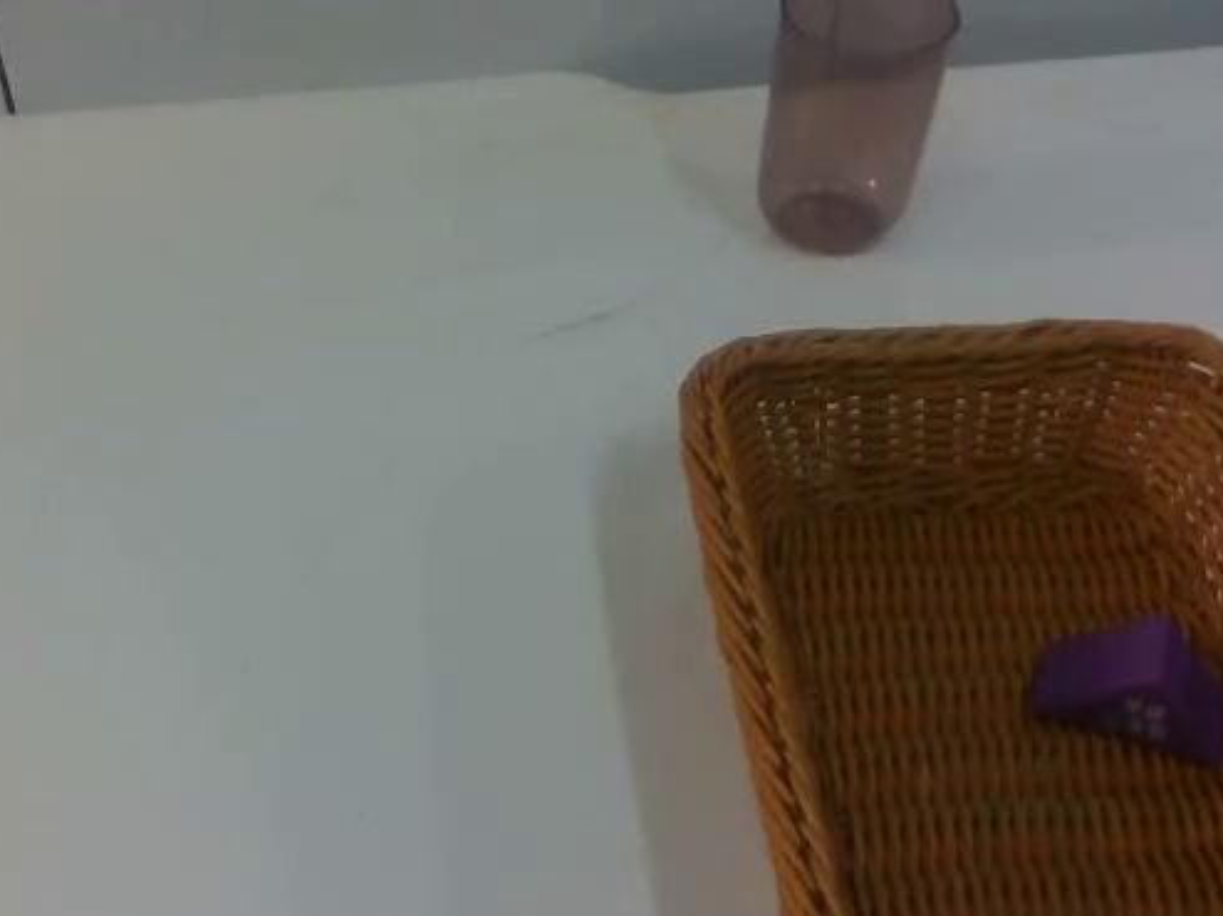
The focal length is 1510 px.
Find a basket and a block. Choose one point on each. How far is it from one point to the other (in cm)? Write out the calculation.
Basket: pixel (753, 654), depth: about 44.2 cm
Block: pixel (1140, 687), depth: about 47.1 cm
Difference across the image: about 12.4 cm
Depth difference = 47.1 - 44.2 = 2.9 cm
Total distance = sqrt(difference across the image^2 + depth difference^2) = sqrt(12.4^2 + 2.9^2) = 12.7 cm
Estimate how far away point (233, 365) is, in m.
0.628
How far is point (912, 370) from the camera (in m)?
0.535
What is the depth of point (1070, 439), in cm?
55.2
